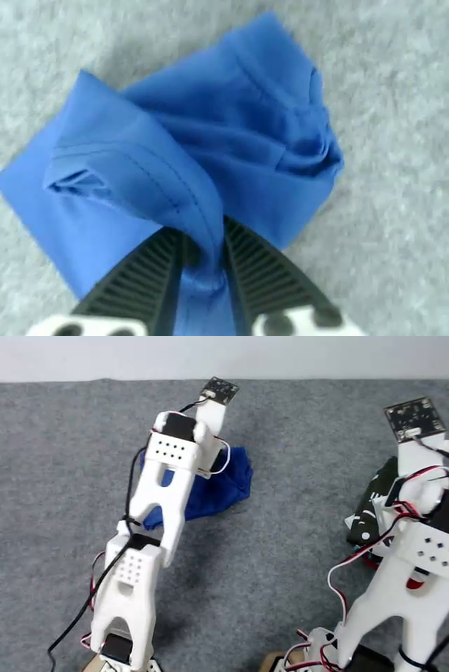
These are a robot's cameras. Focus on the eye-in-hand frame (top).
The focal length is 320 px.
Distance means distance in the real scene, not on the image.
Input: How far is the point at 314,305 away from the point at 211,21? Answer in a sentence.
Output: The point at 314,305 and the point at 211,21 sit about 6.3 inches from each other.
Input: Give the depth of the blue shirt @ 231,139 relative to the camera. Answer in a sentence.
Output: The distance from the camera to the blue shirt @ 231,139 is 6.4 inches.
Input: How far away does the point at 67,305 sit from the point where this was shot? Answer in a sentence.
Output: The depth of the point at 67,305 is 8.1 inches.
Input: Is the gap between the camera and the grey counter @ 393,69 smaller than 20 inches?
Output: yes
Input: Please tell me whether the point at 314,305 or the point at 308,43 is farther from the camera. Answer in a sentence.
Output: Ranking the point at 314,305 and the point at 308,43 by depth, the farther comes out as the point at 308,43.
Input: camera to the point at 211,21 distance pls
Answer in a sentence.
Output: The photo places the point at 211,21 at a depth of 7.2 inches.
